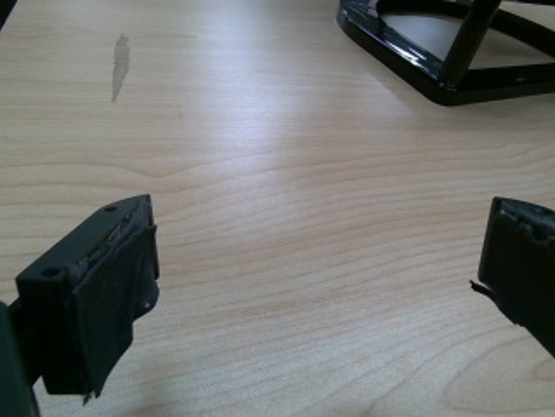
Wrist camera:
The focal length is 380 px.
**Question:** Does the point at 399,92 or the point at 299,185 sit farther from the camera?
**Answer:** point at 399,92

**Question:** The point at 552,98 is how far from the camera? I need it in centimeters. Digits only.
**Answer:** 30.9

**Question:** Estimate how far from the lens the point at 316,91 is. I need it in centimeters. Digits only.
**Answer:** 25.1

